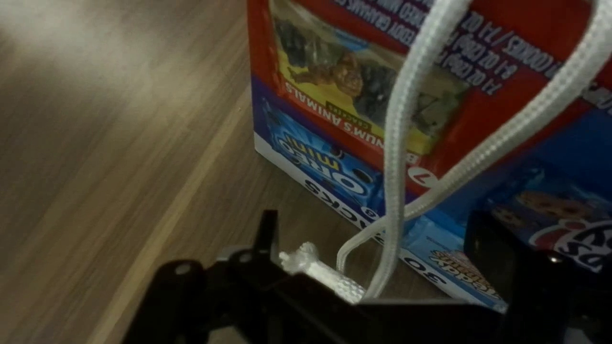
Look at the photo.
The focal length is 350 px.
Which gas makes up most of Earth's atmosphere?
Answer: Nitrogen
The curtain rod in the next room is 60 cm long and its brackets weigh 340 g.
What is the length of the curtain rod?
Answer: 60 cm
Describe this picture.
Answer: A looped white cord hangs in front of a red and blue box of assorted snacks on a brown wood-grain surface, with dark gripper parts along the bottom edge.
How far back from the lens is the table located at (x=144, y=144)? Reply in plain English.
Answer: The camera is 287 millimetres from the table located at (x=144, y=144).
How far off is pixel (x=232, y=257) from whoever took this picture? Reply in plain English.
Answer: Roughly 116 millimetres.
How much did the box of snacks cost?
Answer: The photo doesn't show what the box cost, so I can't tell.
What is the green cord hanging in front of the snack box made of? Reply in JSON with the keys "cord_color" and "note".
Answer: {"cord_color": "white", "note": "The cord is white, not green, and its material can't be confirmed from the photo, though it looks braided."}
